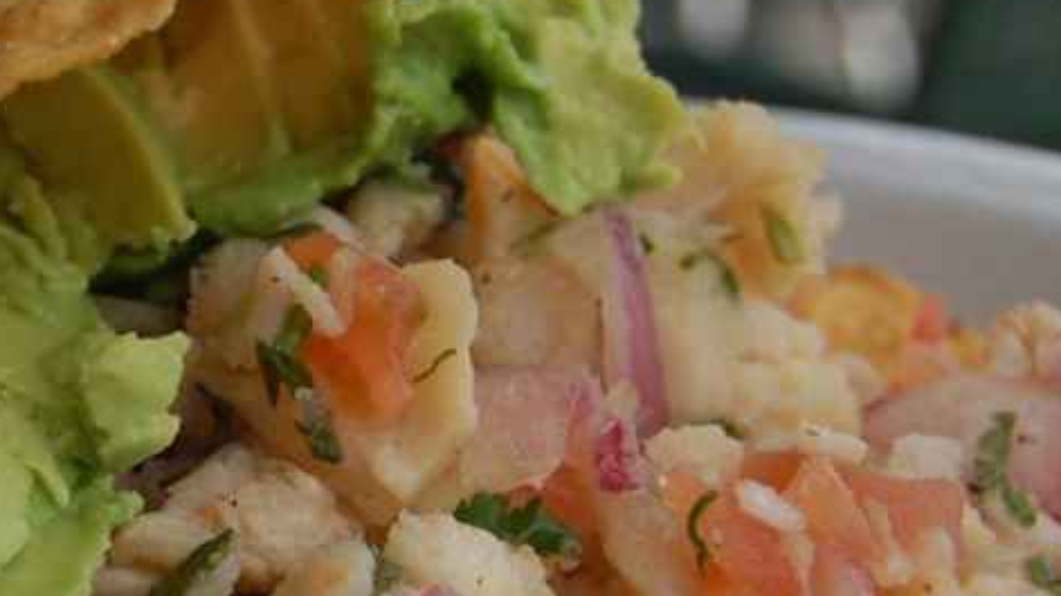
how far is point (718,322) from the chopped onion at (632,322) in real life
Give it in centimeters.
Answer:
0.9 centimeters
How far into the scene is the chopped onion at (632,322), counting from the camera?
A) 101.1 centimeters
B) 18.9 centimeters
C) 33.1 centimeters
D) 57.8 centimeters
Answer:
C
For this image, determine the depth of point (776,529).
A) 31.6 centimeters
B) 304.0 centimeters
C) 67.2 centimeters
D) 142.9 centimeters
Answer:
A
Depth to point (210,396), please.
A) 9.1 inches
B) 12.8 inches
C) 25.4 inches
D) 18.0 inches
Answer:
B
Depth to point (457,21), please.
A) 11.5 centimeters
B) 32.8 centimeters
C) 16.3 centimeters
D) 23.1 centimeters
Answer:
B
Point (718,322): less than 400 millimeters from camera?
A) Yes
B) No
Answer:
A
